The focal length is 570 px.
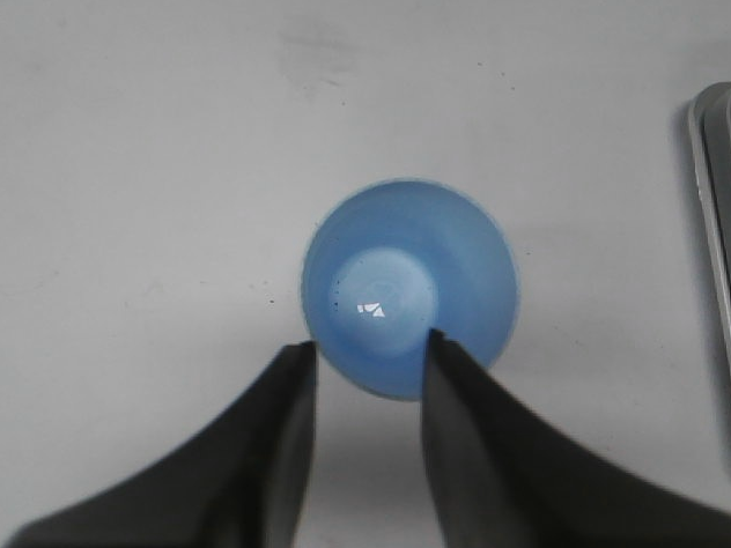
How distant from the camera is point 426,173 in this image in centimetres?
28.1

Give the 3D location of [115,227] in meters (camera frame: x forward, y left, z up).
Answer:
(0.263, 0.116, 0.022)

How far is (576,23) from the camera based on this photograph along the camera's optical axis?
0.300 meters

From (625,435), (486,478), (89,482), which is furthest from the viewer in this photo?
(625,435)

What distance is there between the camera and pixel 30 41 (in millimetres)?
270

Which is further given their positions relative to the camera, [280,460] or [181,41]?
[181,41]

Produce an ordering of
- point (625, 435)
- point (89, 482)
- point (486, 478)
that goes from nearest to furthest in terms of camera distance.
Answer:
point (486, 478) < point (89, 482) < point (625, 435)

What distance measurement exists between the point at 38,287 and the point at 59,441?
0.068 m

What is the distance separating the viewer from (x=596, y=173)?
289 mm

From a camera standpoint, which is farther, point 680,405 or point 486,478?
point 680,405

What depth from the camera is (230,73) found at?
0.912ft

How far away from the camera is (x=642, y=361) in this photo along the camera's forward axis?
27.8 cm

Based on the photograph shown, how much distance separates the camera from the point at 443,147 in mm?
283

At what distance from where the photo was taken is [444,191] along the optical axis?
0.201 m

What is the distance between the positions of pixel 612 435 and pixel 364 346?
0.124 metres

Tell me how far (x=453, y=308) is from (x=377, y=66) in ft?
0.429

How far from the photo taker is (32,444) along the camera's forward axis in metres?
0.248

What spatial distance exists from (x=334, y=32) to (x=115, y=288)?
0.165m

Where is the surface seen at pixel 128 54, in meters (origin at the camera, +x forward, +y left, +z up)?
(0.274, 0.115, 0.107)

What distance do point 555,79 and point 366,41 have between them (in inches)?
3.98

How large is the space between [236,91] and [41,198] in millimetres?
103

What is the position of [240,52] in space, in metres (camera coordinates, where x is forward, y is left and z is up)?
(0.280, 0.063, 0.110)

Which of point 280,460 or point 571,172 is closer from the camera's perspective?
point 280,460
